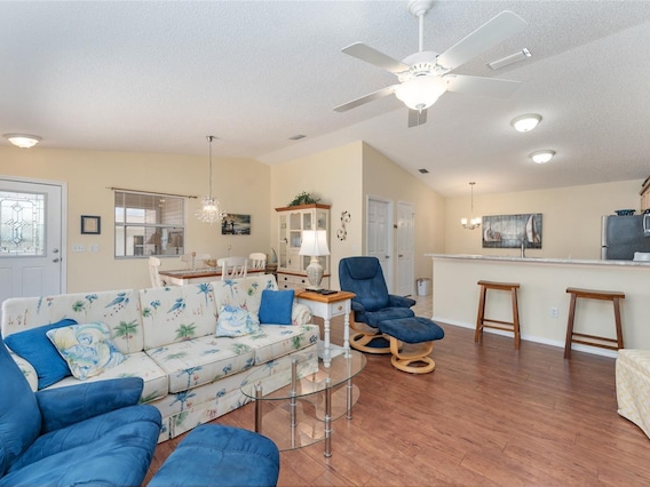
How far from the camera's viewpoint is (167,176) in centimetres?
518

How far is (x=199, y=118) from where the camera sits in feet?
11.7

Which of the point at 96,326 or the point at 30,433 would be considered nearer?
the point at 30,433

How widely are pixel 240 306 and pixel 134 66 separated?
209cm

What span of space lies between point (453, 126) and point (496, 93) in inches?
97.0

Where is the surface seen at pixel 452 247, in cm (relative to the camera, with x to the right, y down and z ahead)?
(327, 10, 815)

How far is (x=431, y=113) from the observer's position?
409 cm

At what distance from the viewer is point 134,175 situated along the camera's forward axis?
4.86m

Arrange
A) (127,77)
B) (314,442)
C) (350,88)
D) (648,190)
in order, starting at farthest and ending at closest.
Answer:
(648,190), (350,88), (127,77), (314,442)

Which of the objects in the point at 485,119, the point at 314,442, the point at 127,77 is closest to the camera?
the point at 314,442

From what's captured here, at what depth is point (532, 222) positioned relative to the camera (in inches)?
271

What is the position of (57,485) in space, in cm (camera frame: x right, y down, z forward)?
(-87, 79, 104)

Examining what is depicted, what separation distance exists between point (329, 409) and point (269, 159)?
5160 mm

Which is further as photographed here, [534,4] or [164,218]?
[164,218]

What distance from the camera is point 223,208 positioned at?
229 inches

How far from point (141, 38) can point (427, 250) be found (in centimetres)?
667

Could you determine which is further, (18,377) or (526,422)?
(526,422)

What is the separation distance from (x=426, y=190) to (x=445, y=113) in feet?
10.8

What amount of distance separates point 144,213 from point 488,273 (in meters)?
5.19

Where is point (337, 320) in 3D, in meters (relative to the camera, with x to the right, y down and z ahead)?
(0.18, 1.13, 4.67)

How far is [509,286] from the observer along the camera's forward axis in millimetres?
3729

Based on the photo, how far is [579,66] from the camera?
2.98 meters

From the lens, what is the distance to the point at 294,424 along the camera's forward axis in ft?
6.50
